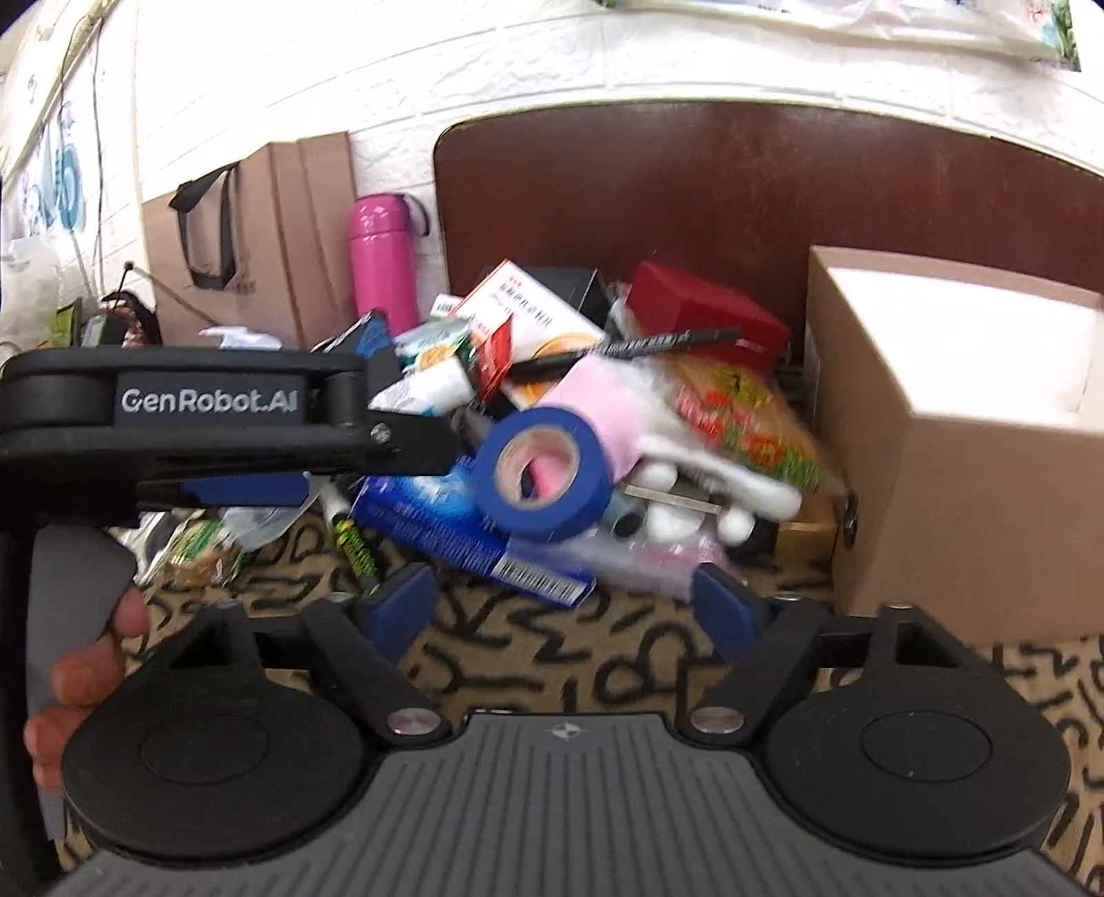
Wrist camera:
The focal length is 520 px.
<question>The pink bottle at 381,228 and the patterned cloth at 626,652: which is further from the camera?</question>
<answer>The pink bottle is further.</answer>
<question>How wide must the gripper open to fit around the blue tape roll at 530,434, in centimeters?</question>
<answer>It measures about 5.7 centimeters.</answer>
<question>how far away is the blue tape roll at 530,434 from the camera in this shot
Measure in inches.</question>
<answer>Looks like 8.8 inches.</answer>
